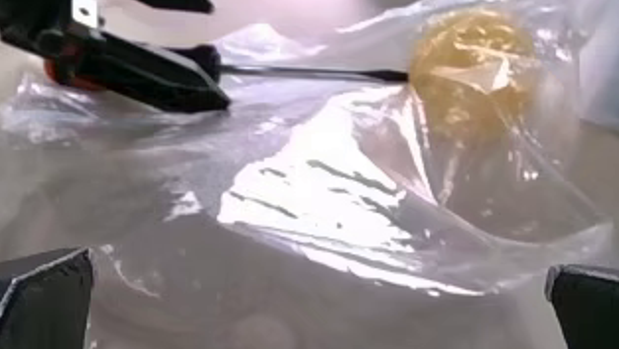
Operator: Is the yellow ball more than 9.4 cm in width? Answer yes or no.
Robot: no
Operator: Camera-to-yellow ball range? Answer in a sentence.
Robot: The estimated depth of the yellow ball from the camera is 34.4 cm.
